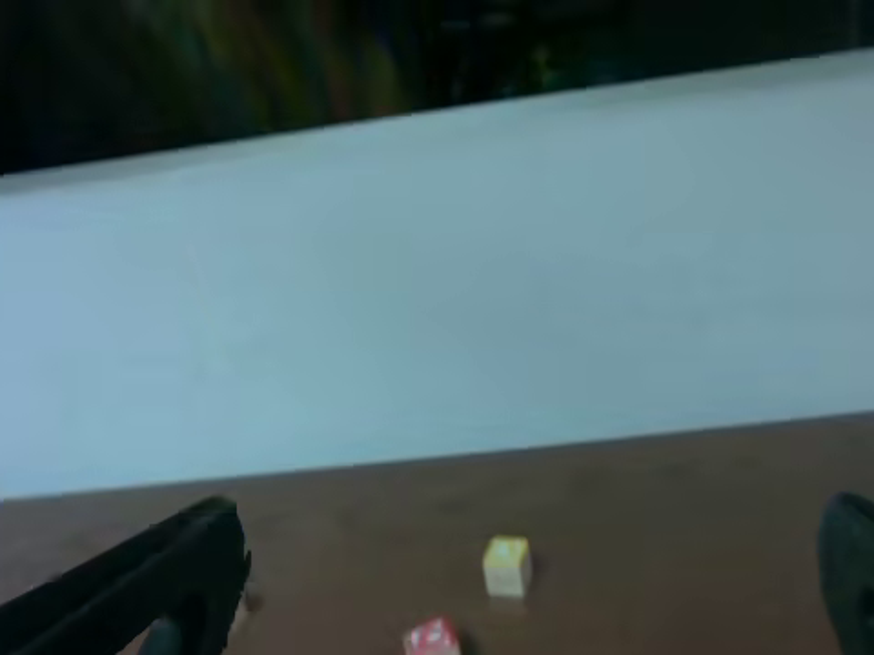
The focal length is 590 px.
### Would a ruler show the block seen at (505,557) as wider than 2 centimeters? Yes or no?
Yes.

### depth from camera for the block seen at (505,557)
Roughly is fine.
45 centimeters.

